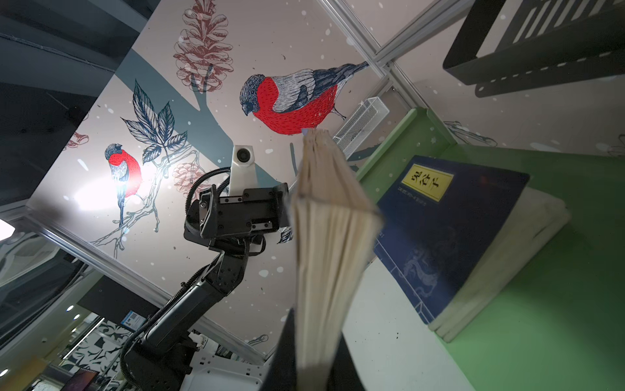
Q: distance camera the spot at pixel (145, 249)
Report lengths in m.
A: around 0.741 m
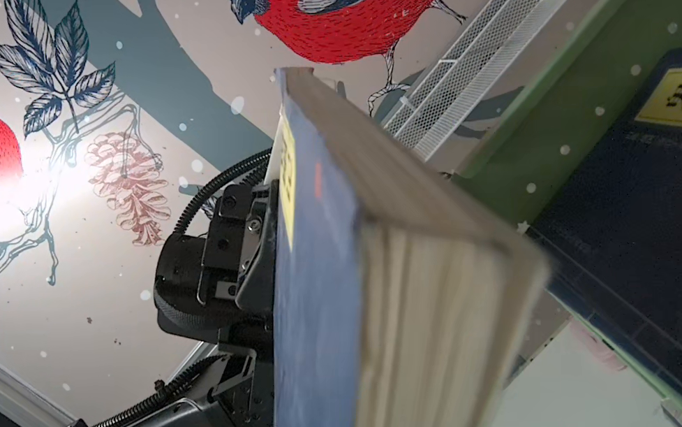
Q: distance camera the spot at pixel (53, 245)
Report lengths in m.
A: around 0.712 m
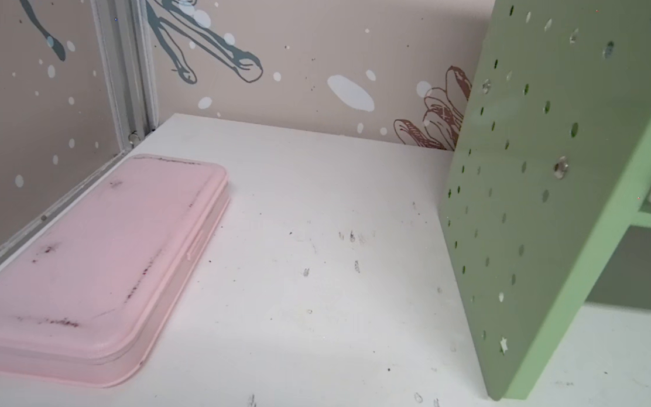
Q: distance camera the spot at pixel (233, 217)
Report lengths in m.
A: around 0.338 m
